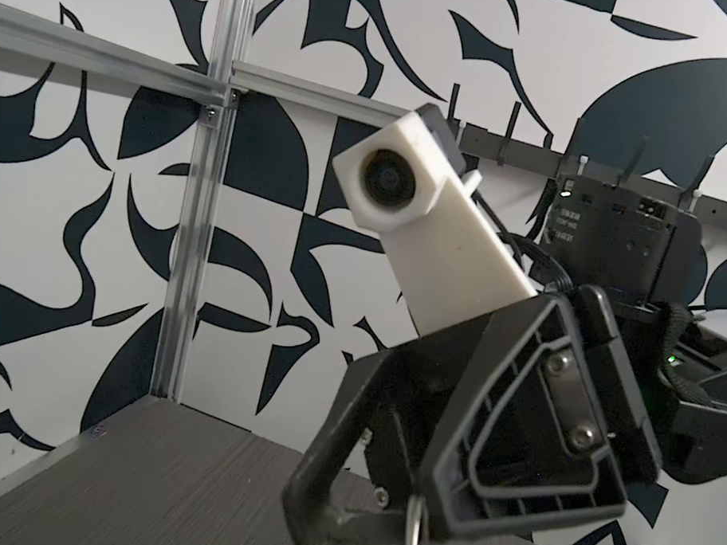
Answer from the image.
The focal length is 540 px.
what depth is the point at (221, 202) at
No need to be exact. Use a full sentence. Answer: The z-distance from the camera to the point at (221, 202) is 32 in.
Where along the depth axis is the point at (526, 127), counting from the camera? No need to be exact. Use a full sentence. Answer: In camera coordinates, the point at (526, 127) has a depth of 27 in.
So which is further, the point at (312, 278) or the point at (56, 437)? Use a full sentence. Answer: Seen from the camera, of the point at (312, 278) and the point at (56, 437) the further one is the point at (312, 278).
